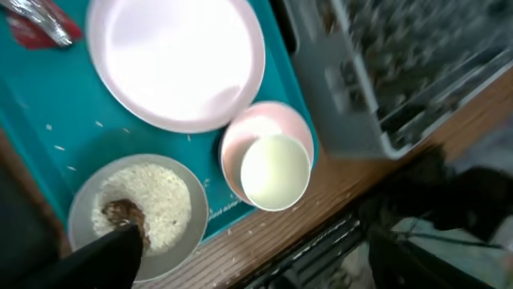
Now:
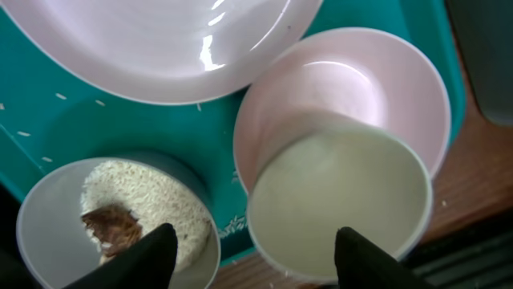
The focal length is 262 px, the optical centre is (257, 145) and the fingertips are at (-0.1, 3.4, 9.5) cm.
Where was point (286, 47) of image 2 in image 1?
[242, 108]
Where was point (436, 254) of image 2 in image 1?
[317, 235]
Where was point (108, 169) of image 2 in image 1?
[127, 173]
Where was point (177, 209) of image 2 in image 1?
[170, 203]
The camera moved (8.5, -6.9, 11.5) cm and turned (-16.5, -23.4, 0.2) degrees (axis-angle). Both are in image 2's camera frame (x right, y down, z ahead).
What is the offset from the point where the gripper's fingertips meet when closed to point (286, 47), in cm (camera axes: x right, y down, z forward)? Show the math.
Same point in image 1: (242, 108)
Lens distortion: small
Without the rotation = (242, 108) rotated by (16.5, 23.4, -0.2) degrees = (357, 19)
Disparity in x = 357 − 286 = 71 px
Pixels from centre = 357 − 257 = 100 px
Depth = (focal length × move right − pixels from centre × move ahead) / disparity = (262 × 8.5 − 100 × 11.5) / 71 = (2227 − 1150) / 71 = 1077 / 71 = 15.2 cm
Right of the camera = (x − centre x) × depth / focal length = (286 − 257) × 15.2 / 262 = 1.7 cm
Down from the camera = (y − centre y) × depth / focal length = (47 − 145) × 15.2 / 262 = -5.7 cm
From the fingertips = (right, down, depth) − fingertips = (1.7, -5.7, 15.2) − (-0.1, 3.4, 9.5) = (1.8, -9.1, 5.7) cm
Is that point where the fingertips would close? no
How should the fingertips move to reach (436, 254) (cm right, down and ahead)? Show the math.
Same point in image 1: (317, 235)
Lens distortion: small
Without the rotation = (317, 235) rotated by (16.5, 23.4, -0.2) degrees = (442, 164)
Disparity in y = 164 − 254 = -90 px
Pixels from centre = 164 − 145 = 19 px
Depth = (focal length × move down − pixels from centre × move ahead) / disparity = (262 × (-6.9) − 19 × 11.5) / (-90) = (-1807.8 − 218.5) / (-90) = -2026.3 / (-90) = 22.5 cm
Right of the camera ≈ 15.6 cm
Down from the camera ≈ 9.6 cm
From the fingertips = (right, down, depth) − fingertips = (15.6, 9.6, 22.5) − (-0.1, 3.4, 9.5) = (15.7, 6.2, 13.0) cm
Is that point where the fingertips would close? no
